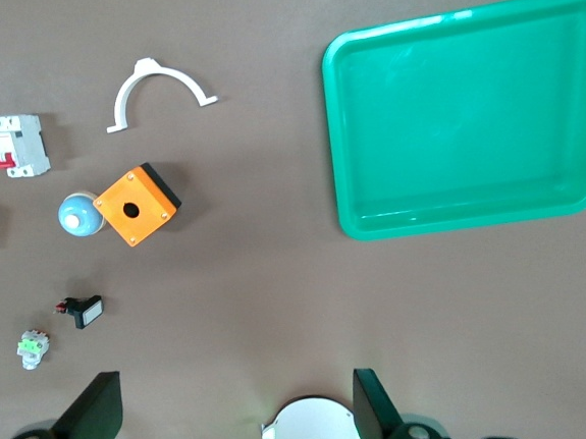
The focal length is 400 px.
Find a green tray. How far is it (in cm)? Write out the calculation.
Pixel: (457, 109)
Edge pixels: (450, 13), (479, 226)
Size in pixels = √((479 − 450)² + (226 − 13)²) = 215 px
Physical size ≈ 26.4 cm
Depth = focal length × physical size / size in pixels = 400 × 26.4 / 215 = 49.1 cm
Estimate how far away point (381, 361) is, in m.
0.64
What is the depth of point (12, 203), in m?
0.58
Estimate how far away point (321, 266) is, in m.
0.59
